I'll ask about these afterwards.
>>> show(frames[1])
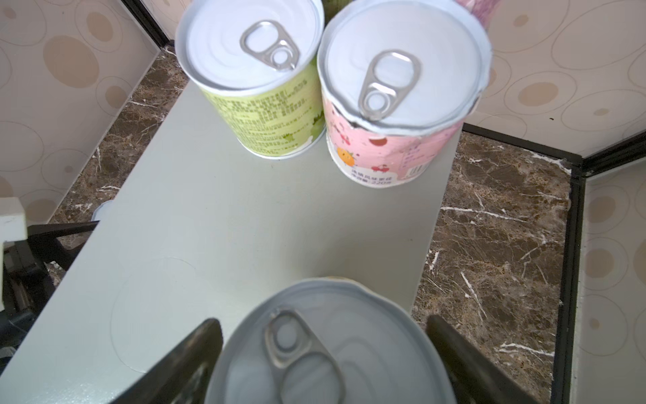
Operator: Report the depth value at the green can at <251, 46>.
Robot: 0.111 metres
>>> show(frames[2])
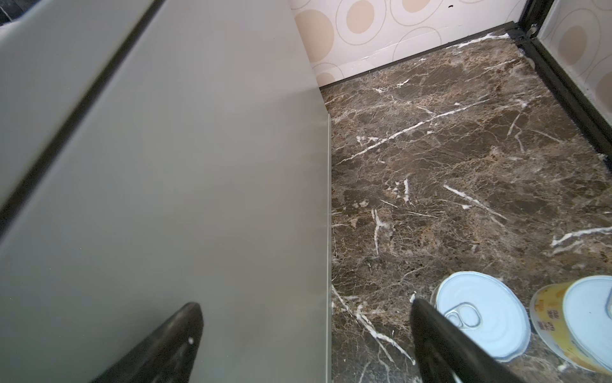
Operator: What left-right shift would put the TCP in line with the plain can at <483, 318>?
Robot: 0.178 metres right
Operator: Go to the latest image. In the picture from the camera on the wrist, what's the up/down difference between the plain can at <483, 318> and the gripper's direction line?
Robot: 0.114 metres down
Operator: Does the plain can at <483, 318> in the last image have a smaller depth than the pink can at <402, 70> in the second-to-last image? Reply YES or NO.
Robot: NO
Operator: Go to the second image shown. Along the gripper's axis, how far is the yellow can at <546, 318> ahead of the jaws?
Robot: 0.075 metres
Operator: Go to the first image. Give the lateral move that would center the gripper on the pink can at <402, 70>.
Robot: 0.037 metres right
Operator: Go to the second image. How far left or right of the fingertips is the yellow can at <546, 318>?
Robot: 0.246 metres right
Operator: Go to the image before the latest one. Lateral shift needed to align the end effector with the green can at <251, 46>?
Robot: 0.033 metres left
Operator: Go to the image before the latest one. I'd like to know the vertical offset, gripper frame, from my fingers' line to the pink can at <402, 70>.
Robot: 0.091 metres up
